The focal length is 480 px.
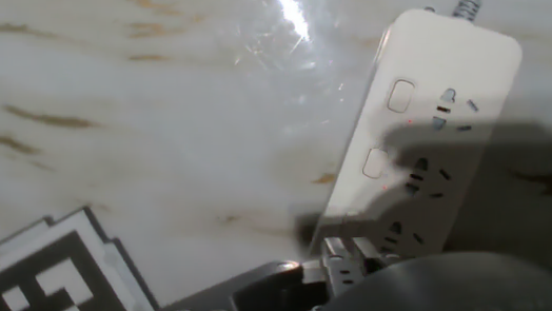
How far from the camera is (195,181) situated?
0.333m

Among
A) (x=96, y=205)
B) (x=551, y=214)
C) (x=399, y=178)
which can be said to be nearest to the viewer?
(x=399, y=178)

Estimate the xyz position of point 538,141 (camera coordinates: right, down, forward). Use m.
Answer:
(0.165, -0.009, 0.303)

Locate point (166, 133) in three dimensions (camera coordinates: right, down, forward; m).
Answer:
(-0.076, -0.015, 0.329)

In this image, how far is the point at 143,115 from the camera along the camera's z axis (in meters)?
0.329

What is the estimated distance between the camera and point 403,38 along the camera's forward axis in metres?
0.276

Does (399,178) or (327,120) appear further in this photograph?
(327,120)

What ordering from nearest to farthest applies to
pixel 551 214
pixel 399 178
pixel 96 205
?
pixel 399 178, pixel 551 214, pixel 96 205

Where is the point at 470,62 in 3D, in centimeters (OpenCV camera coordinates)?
(11.1, -5.3, 27.4)

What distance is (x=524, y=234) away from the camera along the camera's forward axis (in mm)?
314

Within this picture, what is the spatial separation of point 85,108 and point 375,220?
0.211m

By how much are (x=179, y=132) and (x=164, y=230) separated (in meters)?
0.072

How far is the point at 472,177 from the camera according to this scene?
0.312m

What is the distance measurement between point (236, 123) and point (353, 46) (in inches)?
3.62

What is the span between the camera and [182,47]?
317 millimetres

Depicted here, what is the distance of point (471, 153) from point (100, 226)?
25.7 centimetres

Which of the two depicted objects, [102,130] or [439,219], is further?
[102,130]

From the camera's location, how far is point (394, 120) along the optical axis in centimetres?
28.4

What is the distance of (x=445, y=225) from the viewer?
29.3 centimetres

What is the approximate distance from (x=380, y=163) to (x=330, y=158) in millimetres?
41

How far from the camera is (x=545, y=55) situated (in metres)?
0.294

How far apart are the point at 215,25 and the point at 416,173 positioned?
159 mm

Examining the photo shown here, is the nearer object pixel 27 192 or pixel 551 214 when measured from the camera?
pixel 551 214
